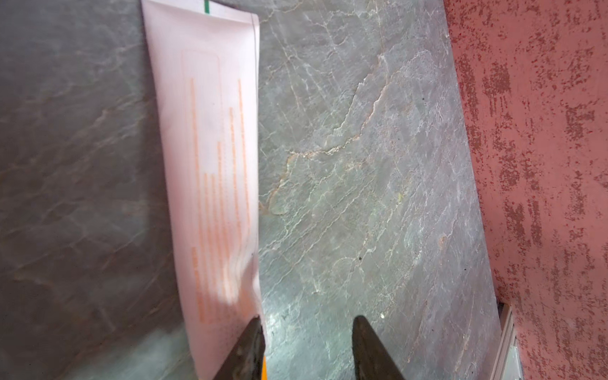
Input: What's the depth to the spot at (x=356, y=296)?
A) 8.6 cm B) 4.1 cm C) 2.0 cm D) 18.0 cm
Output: D
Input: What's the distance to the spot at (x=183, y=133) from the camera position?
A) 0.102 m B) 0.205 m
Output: A
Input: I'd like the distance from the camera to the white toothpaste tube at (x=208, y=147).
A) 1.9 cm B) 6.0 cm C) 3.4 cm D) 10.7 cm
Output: D
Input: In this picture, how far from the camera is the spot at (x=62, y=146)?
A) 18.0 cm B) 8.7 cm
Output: B
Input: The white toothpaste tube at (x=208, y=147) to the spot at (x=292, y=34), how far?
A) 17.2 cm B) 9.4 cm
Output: B
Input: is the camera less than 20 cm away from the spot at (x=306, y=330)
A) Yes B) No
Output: A
